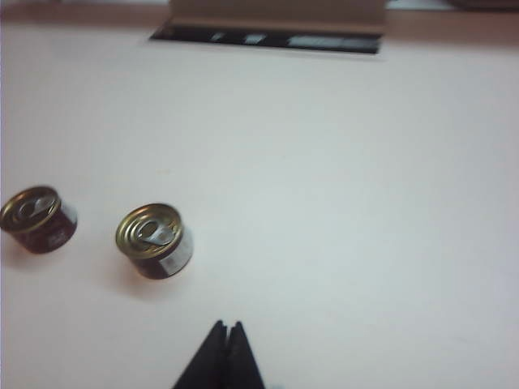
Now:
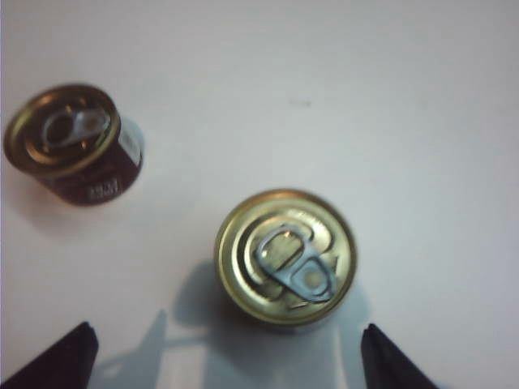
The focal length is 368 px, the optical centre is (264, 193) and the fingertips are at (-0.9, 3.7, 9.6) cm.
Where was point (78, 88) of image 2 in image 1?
[37, 188]
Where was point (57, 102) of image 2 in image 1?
[27, 196]
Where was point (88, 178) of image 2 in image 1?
[47, 230]
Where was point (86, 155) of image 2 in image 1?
[43, 218]
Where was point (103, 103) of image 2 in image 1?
[50, 192]
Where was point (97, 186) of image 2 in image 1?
[53, 236]
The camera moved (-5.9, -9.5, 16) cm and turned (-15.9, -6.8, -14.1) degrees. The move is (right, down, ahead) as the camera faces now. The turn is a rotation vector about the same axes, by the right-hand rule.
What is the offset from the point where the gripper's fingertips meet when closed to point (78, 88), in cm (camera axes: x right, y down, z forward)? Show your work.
Same point in image 1: (37, 188)
Lens distortion: small
Corrected for the turn = (37, 188) rotated by (15.9, 6.8, 14.1) degrees = (102, 36)
Shift in y = 36 - 88 = -52 px
Pixels from centre = 36 - 193 = -157 px
Depth = (focal length · move down - pixels from centre · move ahead) / shift = (368 · (-9.5) - (-157) · 16) / (-52) = (-3496 - (-2512)) / (-52) = -984 / (-52) = 18.9 cm
Right of the camera = (x - centre x) · depth / focal length = (78 - 264) · 18.9 / 368 = -9.6 cm
Down from the camera = (y - centre y) · depth / focal length = (88 - 193) · 18.9 / 368 = -5.4 cm
Offset = (right, down, depth) - fingertips = (-9.6, -5.4, 18.9) - (-0.9, 3.7, 9.6) = (-8.7, -9.1, 9.3) cm
Would the fingertips close on that exact spot? no
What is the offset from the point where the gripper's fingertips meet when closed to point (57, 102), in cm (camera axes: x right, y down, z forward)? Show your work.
Same point in image 1: (27, 196)
Lens distortion: small
Corrected for the turn = (27, 196) rotated by (15.9, 6.8, 14.1) degrees = (92, 42)
Shift in y = 42 - 102 = -60 px
Pixels from centre = 42 - 193 = -151 px
Depth = (focal length · move down - pixels from centre · move ahead) / shift = (368 · (-9.5) - (-151) · 16) / (-60) = (-3496 - (-2416)) / (-60) = -1080 / (-60) = 18.0 cm
Right of the camera = (x - centre x) · depth / focal length = (57 - 264) · 18.0 / 368 = -10.1 cm
Down from the camera = (y - centre y) · depth / focal length = (102 - 193) · 18.0 / 368 = -4.5 cm
Offset = (right, down, depth) - fingertips = (-10.1, -4.5, 18.0) - (-0.9, 3.7, 9.6) = (-9.2, -8.2, 8.4) cm
Would the fingertips close on that exact spot? no
